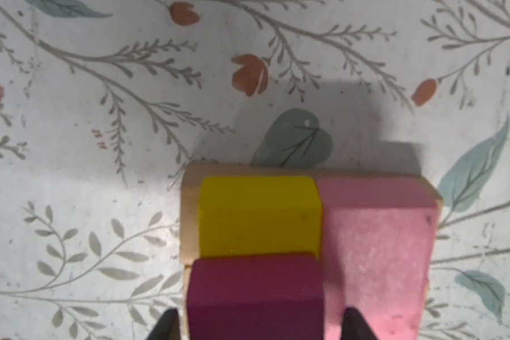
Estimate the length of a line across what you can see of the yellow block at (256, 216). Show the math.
Physical span ≈ 3.0 cm
Opposite edges: (198, 217), (322, 216)
Apparent span = sqrt((322 - 198)^2 + (217 - 216)^2) = 124 px
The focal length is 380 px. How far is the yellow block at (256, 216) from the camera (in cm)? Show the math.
Distance from the camera = focal length * physical span / apparent span = 380 * 3.0 / 124 = 9.2 cm
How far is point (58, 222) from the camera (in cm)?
12.4
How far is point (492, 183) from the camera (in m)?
0.124
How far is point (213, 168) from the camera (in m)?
0.116
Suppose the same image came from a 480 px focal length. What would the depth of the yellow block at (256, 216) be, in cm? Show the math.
Distance from the camera = focal length * physical span / apparent span = 480 * 3.0 / 124 = 11.6 cm
